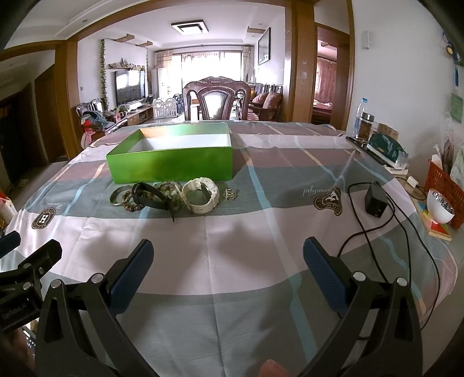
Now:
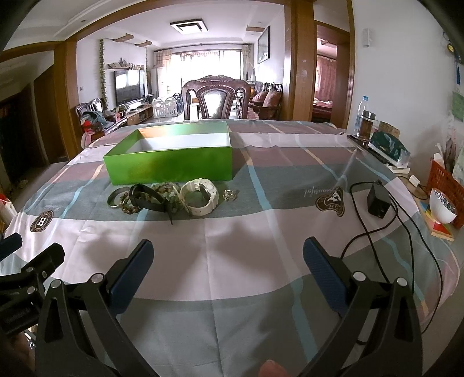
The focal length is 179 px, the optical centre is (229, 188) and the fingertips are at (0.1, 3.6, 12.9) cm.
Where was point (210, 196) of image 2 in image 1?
[211, 194]
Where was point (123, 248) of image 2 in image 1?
[125, 246]
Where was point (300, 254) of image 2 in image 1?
[300, 253]
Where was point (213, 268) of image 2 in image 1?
[214, 265]
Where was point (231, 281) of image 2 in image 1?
[231, 279]
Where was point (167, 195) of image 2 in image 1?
[169, 193]
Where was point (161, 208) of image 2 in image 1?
[163, 206]
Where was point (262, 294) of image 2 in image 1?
[261, 288]
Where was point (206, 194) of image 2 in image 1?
[207, 192]
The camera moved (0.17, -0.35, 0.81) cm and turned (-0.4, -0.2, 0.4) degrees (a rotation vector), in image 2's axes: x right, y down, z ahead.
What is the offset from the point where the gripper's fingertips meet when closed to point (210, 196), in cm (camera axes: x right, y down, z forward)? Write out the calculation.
In image 1: (211, 194)
Lens distortion: small
Corrected for the turn = (211, 194) rotated by (0.4, 0.2, -0.4) degrees = (212, 193)
Disparity in y = 193 - 196 = -3 px, too small to triangulate
Estimated depth ≈ 28.6 cm
Right of the camera = (x - centre x) · depth / focal length = (210 - 229) · 28.6 / 179 = -3.0 cm
Down from the camera = (y - centre y) · depth / focal length = (196 - 188) · 28.6 / 179 = 1.3 cm
From the fingertips = (right, down, depth) - fingertips = (-3.0, 1.3, 28.6) - (0.1, 3.6, 12.9) = (-3.1, -2.3, 15.7) cm
Between the fingers? no
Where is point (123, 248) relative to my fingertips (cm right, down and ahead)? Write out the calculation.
In image 1: (125, 246)
Lens distortion: too large to triangulate
Estimated depth ≈ 21.6 cm
Right of the camera ≈ -15.4 cm
Down from the camera ≈ 8.7 cm
From the fingertips = (right, down, depth) - fingertips = (-15.4, 8.7, 21.6) - (0.1, 3.6, 12.9) = (-15.5, 5.1, 8.7) cm
Between the fingers? no
